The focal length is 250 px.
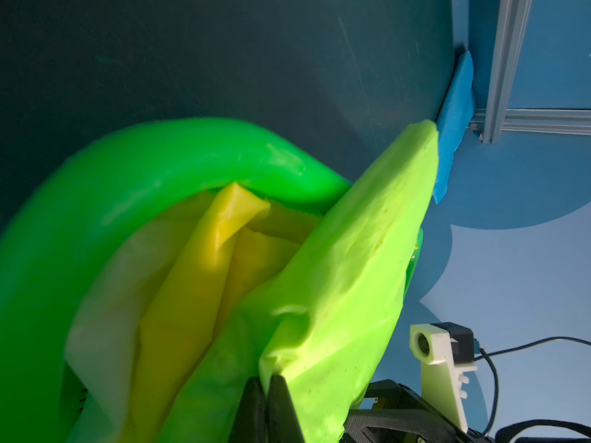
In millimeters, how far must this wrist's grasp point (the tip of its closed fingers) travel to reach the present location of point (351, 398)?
76

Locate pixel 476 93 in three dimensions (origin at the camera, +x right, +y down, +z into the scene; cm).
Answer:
(40.3, -27.0, 61.3)

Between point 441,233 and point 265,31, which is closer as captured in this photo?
point 265,31

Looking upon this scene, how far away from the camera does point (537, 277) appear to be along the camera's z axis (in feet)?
2.008

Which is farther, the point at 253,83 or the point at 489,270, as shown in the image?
the point at 489,270

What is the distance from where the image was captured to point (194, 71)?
0.138m

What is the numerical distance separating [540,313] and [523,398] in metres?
0.181

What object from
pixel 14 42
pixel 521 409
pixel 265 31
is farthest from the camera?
pixel 521 409

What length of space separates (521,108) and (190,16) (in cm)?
80.7

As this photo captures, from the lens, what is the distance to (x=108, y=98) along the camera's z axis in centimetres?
11.1

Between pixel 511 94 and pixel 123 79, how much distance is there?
799mm

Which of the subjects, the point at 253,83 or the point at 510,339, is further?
the point at 510,339

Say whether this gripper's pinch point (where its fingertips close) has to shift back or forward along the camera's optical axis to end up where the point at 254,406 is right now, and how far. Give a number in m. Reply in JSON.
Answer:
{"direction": "back", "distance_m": 0.023}

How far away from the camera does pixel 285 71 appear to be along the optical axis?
7.50 inches

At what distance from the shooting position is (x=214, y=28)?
0.459ft

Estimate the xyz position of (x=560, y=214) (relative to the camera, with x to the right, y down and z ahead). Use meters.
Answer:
(0.584, -0.014, 0.613)

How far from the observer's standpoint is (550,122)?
2.079ft

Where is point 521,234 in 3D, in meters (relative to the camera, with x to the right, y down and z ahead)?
(0.525, 0.030, 0.637)

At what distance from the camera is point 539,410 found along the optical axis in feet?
1.897

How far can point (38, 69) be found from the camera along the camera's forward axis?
91 millimetres

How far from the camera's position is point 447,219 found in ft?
2.320

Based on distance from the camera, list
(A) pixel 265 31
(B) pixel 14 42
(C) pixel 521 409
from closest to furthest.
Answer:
(B) pixel 14 42 < (A) pixel 265 31 < (C) pixel 521 409

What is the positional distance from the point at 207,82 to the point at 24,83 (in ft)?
0.271

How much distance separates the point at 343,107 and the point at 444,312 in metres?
0.632

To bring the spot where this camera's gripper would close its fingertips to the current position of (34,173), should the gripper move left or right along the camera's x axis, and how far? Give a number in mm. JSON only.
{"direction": "left", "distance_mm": 104}

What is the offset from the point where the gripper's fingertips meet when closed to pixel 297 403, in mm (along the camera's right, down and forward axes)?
(10, 18, 9)

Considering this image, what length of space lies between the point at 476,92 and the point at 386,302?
67.7 cm
